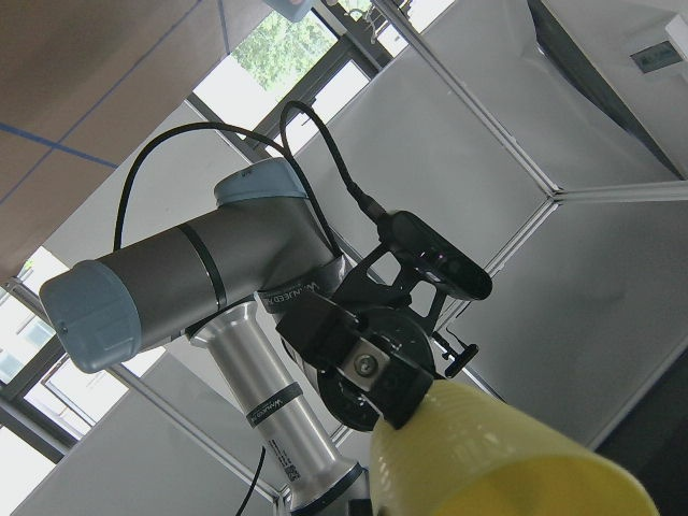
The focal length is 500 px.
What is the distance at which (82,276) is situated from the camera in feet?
1.28

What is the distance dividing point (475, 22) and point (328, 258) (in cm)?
279.8

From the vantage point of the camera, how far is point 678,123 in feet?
8.87

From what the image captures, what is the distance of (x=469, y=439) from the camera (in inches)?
5.73

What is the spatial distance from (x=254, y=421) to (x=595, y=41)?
112.89 inches

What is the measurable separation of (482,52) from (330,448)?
2.68 metres

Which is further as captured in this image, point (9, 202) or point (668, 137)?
point (668, 137)

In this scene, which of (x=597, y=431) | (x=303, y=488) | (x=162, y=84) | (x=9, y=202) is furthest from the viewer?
(x=597, y=431)

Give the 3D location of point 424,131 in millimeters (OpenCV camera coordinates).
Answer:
(428, -695, 2689)

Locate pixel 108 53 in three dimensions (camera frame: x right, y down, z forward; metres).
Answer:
(-0.353, -0.311, 0.745)

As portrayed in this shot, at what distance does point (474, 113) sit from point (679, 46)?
4.864 ft

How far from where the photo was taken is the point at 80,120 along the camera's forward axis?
33.54 inches

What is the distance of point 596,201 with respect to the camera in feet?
4.21

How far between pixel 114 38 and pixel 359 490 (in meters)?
0.74

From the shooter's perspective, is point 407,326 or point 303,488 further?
point 303,488

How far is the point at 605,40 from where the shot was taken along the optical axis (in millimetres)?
2626

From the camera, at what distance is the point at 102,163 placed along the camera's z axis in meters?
1.11

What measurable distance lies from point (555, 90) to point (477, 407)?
3.19 metres

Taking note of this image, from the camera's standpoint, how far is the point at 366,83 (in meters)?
2.78

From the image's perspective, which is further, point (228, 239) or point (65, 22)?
point (65, 22)

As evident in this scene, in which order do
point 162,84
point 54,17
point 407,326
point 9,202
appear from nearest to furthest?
point 407,326
point 54,17
point 9,202
point 162,84

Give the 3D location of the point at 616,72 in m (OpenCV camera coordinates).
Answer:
(1.506, -1.044, 2.760)

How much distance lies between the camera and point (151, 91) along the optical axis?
1.02 metres
